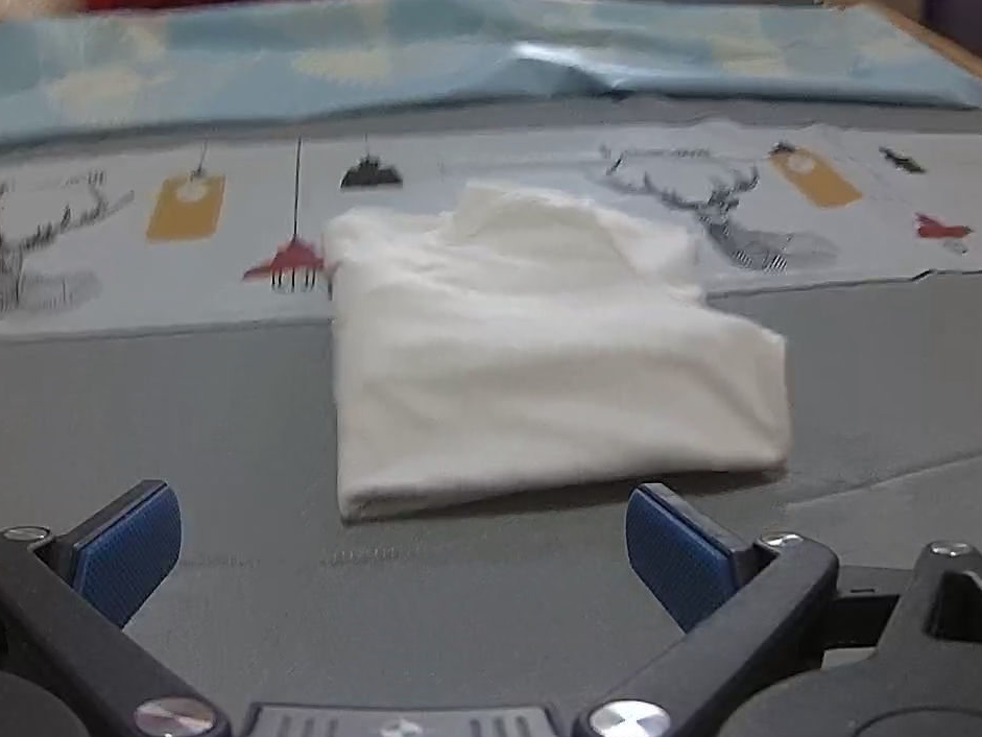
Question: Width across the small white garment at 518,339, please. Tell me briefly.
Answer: Just about 9.3in.

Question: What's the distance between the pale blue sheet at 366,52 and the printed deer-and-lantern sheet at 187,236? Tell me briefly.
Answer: Around 16.7in.

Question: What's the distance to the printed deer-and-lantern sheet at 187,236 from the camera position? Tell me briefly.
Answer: 25.1in from the camera.

